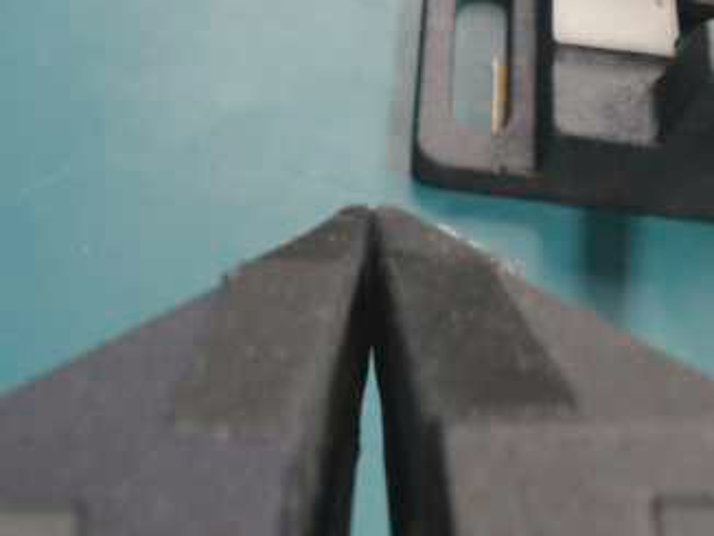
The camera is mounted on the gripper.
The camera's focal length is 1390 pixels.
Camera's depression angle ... 53°
